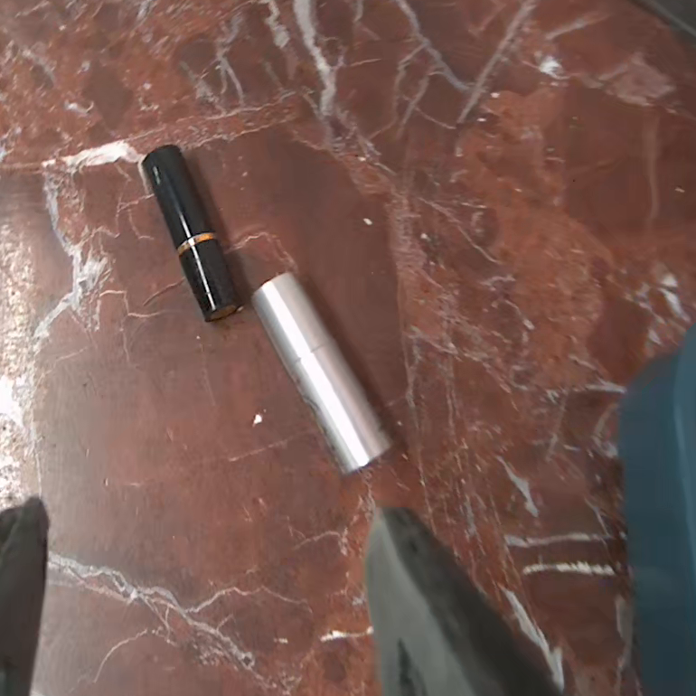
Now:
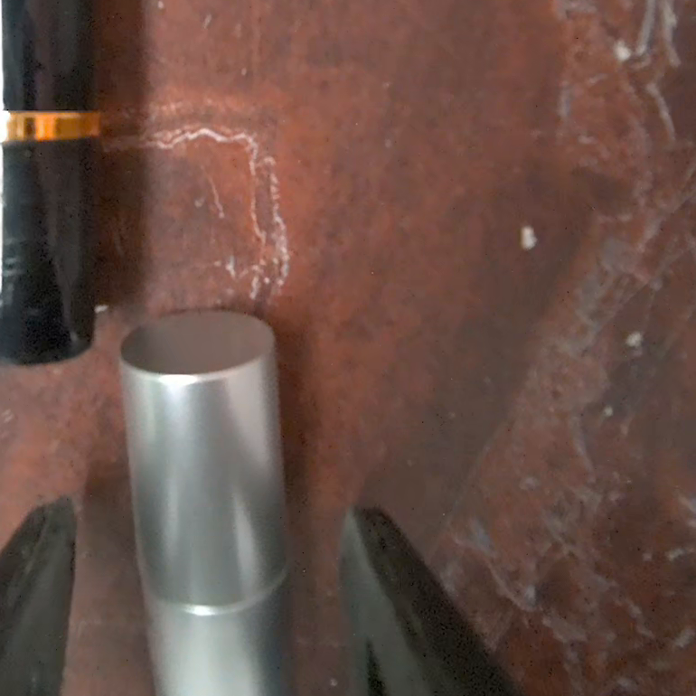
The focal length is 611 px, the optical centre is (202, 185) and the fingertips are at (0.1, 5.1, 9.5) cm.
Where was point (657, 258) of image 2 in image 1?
[413, 208]
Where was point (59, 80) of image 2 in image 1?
[203, 226]
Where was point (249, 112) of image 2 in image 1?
[261, 225]
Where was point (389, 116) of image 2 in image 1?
[303, 207]
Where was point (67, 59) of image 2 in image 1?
[202, 226]
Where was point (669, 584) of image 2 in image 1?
[502, 317]
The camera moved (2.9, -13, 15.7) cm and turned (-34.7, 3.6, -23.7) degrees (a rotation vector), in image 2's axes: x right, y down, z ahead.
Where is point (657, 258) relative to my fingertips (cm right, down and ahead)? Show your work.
In image 1: (413, 208)
Lens distortion: small
Without the rotation = (413, 208) rotated by (34.7, -3.6, 23.7) degrees = (448, -94)
Disparity in y = -94 − 258 = -352 px
Pixels from centre = -94 − 185 = -279 px
Depth = (focal length × move down − pixels from centre × move ahead) ÷ disparity = (611 × (-13) − (-279) × 15.7) ÷ (-352) = (-7943 − (-4380.3)) ÷ (-352) = -3562.7 ÷ (-352) = 10.1 cm
Right of the camera = (x − centre x) × depth ÷ focal length = (657 − 202) × 10.1 ÷ 611 = 7.5 cm
Down from the camera = (y − centre y) × depth ÷ focal length = (258 − 185) × 10.1 ÷ 611 = 1.2 cm
From the fingertips = (right, down, depth) − fingertips = (7.5, 1.2, 10.1) − (0.1, 5.1, 9.5) = (7.4, -3.9, 0.6) cm
Between the fingers? no
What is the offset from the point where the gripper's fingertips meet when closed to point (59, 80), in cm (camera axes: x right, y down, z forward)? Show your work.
In image 1: (203, 226)
Lens distortion: small
Without the rotation = (203, 226) rotated by (34.7, -3.6, 23.7) degrees = (229, -181)
Disparity in y = -181 − 80 = -261 px
Pixels from centre = -181 − 185 = -366 px
Depth = (focal length × move down − pixels from centre × move ahead) ÷ disparity = (611 × (-13) − (-366) × 15.7) ÷ (-261) = (-7943 − (-5746.2)) ÷ (-261) = -2196.8 ÷ (-261) = 8.4 cm
Right of the camera = (x − centre x) × depth ÷ focal length = (59 − 202) × 8.4 ÷ 611 = -2.0 cm
Down from the camera = (y − centre y) × depth ÷ focal length = (80 − 185) × 8.4 ÷ 611 = -1.4 cm
From the fingertips = (right, down, depth) − fingertips = (-2.0, -1.4, 8.4) − (0.1, 5.1, 9.5) = (-2.1, -6.5, -1.1) cm
Between the fingers? no
